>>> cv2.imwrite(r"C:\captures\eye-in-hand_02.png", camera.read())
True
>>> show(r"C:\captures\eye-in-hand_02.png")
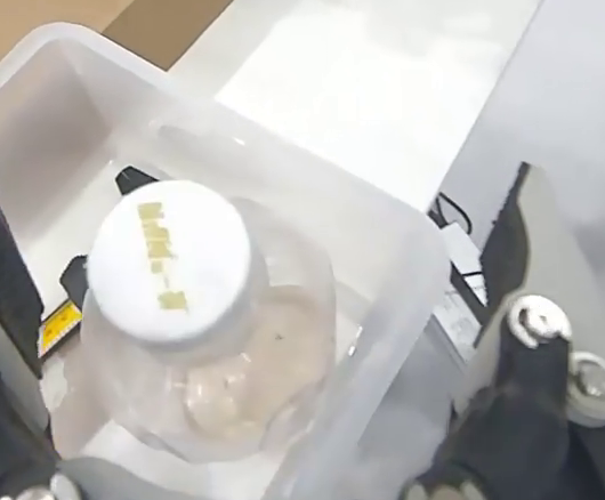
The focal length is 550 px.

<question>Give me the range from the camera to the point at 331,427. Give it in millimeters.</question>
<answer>173 millimeters</answer>
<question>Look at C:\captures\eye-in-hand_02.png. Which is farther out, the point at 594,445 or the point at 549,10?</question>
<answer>The point at 549,10</answer>
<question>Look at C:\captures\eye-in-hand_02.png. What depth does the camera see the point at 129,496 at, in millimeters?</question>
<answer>66 millimeters</answer>
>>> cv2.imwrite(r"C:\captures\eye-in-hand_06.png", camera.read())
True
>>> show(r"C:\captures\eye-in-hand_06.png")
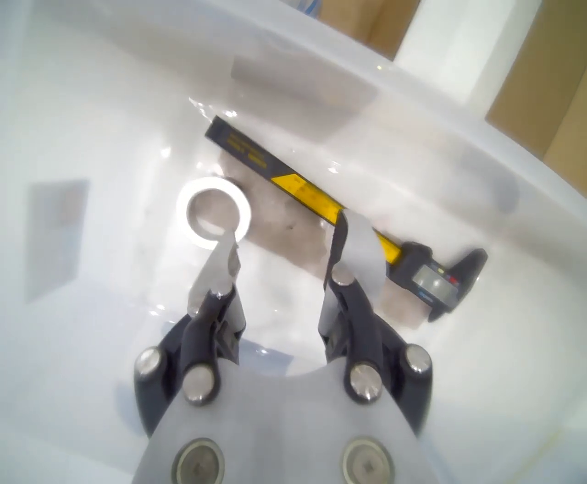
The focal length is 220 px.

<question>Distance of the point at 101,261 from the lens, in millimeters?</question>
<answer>171 millimeters</answer>
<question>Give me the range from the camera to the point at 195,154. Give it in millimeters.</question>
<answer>153 millimeters</answer>
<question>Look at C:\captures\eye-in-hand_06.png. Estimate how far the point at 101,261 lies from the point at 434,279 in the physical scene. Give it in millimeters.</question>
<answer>261 millimeters</answer>
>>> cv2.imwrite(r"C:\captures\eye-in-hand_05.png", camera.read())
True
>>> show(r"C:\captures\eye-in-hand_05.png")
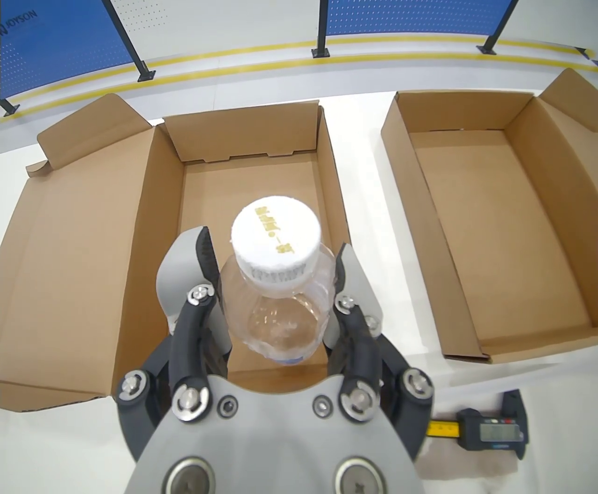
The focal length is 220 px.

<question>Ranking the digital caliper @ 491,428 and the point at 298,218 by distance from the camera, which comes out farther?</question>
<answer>The digital caliper @ 491,428</answer>
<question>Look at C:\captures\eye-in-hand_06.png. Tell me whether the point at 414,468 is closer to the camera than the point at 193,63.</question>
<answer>Yes</answer>
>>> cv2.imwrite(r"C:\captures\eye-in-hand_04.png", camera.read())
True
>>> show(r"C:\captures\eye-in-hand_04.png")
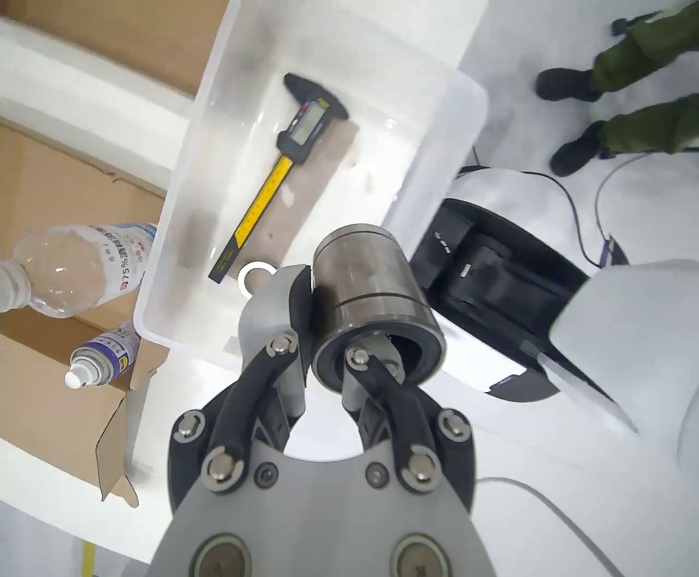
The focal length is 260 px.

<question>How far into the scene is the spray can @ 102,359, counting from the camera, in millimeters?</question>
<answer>241 millimeters</answer>
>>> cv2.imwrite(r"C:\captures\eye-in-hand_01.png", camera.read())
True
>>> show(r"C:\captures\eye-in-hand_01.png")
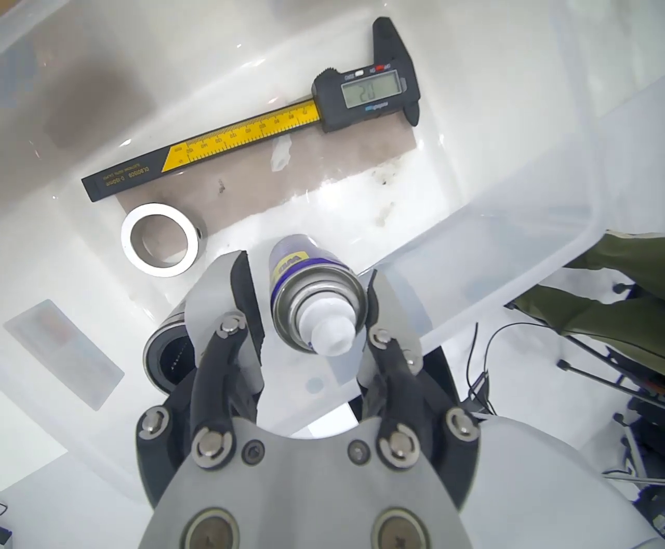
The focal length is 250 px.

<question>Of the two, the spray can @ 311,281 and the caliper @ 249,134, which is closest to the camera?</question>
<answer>The spray can</answer>
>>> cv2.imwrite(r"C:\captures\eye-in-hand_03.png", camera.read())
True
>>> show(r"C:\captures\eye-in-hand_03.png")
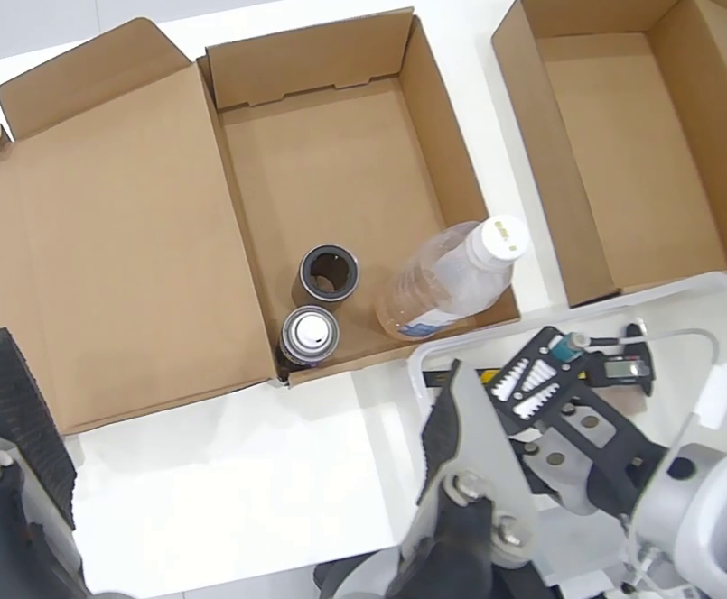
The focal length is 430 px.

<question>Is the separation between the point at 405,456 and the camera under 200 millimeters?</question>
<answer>No</answer>
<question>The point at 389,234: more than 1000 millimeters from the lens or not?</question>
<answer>No</answer>
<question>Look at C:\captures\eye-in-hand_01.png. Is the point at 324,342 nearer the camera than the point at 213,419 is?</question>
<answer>No</answer>
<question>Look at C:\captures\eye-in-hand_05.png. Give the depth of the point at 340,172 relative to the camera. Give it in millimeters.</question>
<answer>321 millimeters</answer>
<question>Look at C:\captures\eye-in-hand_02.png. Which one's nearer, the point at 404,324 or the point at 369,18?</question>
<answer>The point at 404,324</answer>
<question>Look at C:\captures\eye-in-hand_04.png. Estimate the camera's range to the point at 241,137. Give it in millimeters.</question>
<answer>272 millimeters</answer>
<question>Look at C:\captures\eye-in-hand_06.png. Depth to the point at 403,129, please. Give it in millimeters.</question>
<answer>154 millimeters</answer>
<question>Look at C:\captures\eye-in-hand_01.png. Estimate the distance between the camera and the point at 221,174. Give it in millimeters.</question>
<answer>172 millimeters</answer>
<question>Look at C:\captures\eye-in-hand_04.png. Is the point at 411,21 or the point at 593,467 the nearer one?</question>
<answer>The point at 411,21</answer>
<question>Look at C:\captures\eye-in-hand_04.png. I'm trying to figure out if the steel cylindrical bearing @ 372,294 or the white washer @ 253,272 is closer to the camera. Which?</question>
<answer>The steel cylindrical bearing</answer>
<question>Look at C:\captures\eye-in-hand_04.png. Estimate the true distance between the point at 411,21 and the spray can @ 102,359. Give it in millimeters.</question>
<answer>454 millimeters</answer>
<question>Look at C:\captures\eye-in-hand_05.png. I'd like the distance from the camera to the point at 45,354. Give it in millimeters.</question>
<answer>204 millimeters</answer>
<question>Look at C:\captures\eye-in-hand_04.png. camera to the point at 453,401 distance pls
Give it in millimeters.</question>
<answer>1182 millimeters</answer>
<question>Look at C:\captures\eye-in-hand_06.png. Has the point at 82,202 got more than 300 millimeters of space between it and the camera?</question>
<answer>No</answer>
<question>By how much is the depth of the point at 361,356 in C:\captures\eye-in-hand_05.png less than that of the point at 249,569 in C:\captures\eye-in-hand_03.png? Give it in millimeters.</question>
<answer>294 millimeters</answer>
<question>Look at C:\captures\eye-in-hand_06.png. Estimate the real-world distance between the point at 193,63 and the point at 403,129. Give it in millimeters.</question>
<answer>149 millimeters</answer>
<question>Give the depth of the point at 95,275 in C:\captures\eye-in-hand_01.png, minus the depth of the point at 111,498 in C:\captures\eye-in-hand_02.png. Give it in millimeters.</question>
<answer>111 millimeters</answer>
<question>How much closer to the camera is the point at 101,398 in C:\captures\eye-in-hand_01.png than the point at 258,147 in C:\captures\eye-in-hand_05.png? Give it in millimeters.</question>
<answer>192 millimeters</answer>
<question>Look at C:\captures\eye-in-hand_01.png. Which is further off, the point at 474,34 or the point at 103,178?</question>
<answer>The point at 474,34</answer>
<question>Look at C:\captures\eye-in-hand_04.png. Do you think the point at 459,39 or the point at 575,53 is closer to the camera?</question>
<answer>The point at 459,39</answer>
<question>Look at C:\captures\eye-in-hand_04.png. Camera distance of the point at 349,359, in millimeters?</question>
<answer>95 millimeters</answer>
